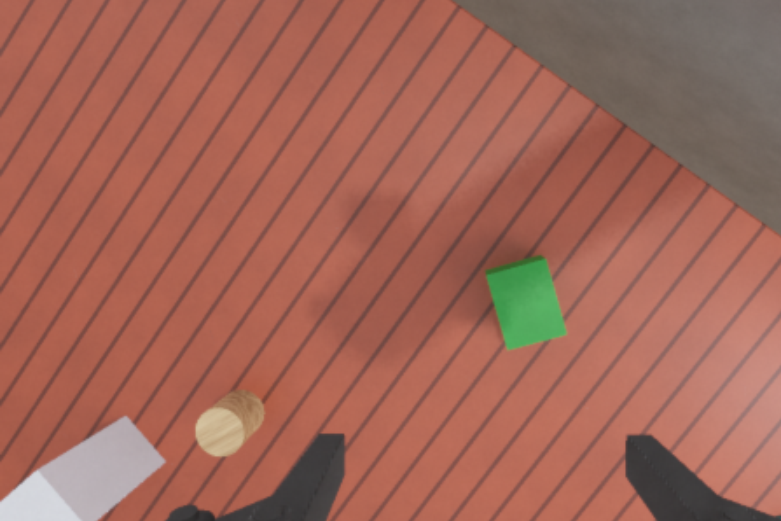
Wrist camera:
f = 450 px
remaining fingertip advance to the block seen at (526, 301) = 198 mm
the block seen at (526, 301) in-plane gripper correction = Right: 46 mm, up: 4 mm
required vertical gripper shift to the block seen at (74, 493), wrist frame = Down: 119 mm
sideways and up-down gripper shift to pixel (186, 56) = Left: 210 mm, up: 186 mm
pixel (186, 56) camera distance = 341 mm
